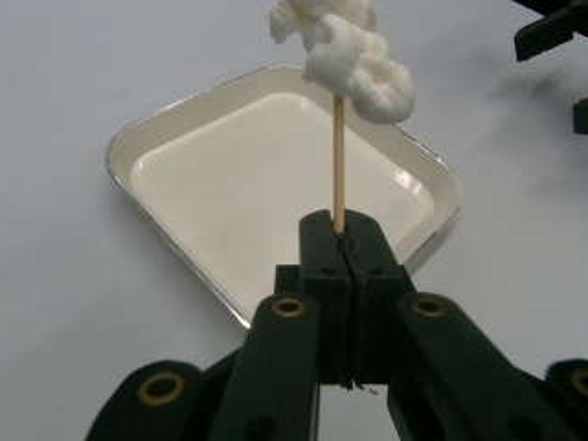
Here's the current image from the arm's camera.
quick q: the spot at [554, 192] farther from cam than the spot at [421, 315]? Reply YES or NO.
YES

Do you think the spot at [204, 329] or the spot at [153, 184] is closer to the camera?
spot at [204, 329]

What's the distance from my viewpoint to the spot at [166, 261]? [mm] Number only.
188

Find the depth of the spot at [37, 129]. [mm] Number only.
223

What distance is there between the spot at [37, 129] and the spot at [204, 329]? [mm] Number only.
154

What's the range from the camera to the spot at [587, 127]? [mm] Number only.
232

